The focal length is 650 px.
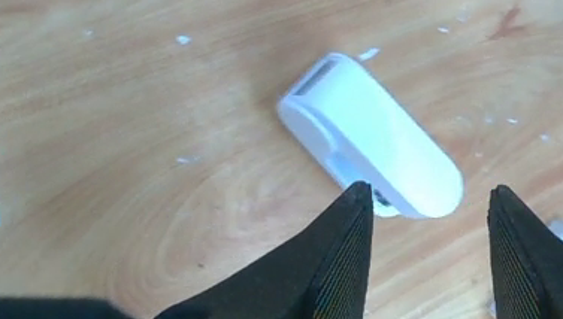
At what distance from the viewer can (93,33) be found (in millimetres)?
213

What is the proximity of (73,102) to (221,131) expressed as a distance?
46 mm

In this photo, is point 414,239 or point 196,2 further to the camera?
point 414,239

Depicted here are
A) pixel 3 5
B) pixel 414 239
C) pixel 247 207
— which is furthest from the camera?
pixel 414 239

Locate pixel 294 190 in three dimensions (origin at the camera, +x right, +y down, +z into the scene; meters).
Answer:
(0.006, 0.011, 0.240)

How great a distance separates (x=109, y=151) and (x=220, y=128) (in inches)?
1.38

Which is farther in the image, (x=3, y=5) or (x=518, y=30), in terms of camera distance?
(x=518, y=30)

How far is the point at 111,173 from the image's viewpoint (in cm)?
21.7

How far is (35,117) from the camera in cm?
20.9

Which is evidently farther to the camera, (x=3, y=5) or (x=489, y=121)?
(x=489, y=121)

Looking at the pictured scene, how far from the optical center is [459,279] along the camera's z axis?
10.65 inches

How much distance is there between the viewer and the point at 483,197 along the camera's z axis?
0.274 m

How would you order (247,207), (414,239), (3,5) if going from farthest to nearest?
(414,239) → (247,207) → (3,5)

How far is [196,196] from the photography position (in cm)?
22.7

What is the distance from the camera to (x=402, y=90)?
10.07 inches

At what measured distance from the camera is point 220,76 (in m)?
0.228

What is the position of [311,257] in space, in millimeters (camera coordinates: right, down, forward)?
(5, 15, 99)

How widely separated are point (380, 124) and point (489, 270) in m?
0.105

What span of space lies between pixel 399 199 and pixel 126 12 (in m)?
0.106

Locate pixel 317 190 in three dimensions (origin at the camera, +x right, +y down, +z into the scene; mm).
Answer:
(14, 11, 244)

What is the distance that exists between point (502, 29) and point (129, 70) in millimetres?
158

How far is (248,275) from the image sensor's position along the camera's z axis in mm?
95

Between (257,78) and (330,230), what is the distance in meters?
0.129
